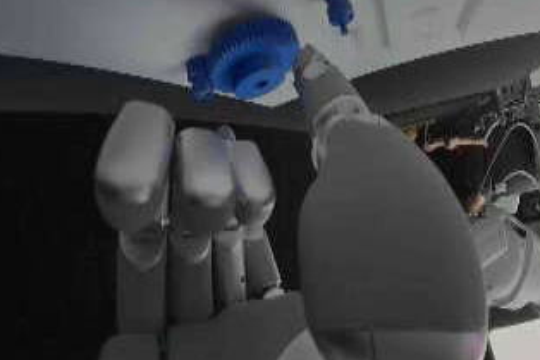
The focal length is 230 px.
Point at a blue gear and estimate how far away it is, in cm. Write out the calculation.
Location: (251, 59)
Edges: (233, 30), (255, 97)
Size in the image = sqrt((255 - 233)^2 + (97 - 30)^2) = 71 px
Physical size ≈ 4.1 cm
Depth = focal length * physical size / size in the image = 230 * 4.1 / 71 = 13.3 cm
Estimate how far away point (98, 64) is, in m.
0.118
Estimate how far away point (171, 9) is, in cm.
9.8
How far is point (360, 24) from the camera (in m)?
0.148
